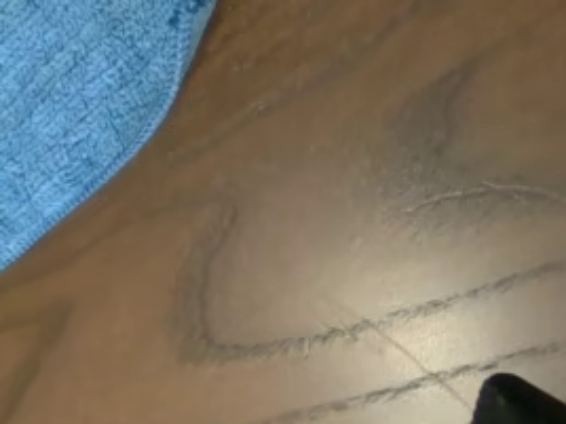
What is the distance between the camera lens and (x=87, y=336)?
24.2 centimetres

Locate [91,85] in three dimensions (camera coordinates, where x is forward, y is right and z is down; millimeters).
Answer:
(200, -58, -38)

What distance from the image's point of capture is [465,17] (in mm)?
164

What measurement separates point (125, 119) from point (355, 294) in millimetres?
84

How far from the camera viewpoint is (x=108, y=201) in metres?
0.218

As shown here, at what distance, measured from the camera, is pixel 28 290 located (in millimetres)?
245

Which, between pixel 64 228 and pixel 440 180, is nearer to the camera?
pixel 440 180

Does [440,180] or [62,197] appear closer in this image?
[440,180]

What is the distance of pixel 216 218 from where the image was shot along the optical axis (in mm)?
206

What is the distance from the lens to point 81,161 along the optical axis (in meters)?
0.212

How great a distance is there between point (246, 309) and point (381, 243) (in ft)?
0.159

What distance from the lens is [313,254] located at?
199mm

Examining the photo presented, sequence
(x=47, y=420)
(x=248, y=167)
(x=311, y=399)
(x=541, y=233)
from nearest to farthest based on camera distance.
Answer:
(x=541, y=233)
(x=248, y=167)
(x=311, y=399)
(x=47, y=420)

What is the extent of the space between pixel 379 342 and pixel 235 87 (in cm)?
8.2

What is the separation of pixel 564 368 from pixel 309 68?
0.323 ft

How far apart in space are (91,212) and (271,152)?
69 mm

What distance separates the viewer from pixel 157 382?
237mm

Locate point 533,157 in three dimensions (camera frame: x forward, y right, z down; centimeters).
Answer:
(17.0, 5.7, -1.3)

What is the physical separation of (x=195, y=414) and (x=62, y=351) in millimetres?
56

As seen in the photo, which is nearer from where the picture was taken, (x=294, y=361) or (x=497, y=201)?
(x=497, y=201)

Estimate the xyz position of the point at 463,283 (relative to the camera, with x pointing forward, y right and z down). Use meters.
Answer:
(0.187, 0.045, 0.018)

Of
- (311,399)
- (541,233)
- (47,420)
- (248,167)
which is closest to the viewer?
(541,233)

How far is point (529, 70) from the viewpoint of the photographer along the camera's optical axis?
164mm
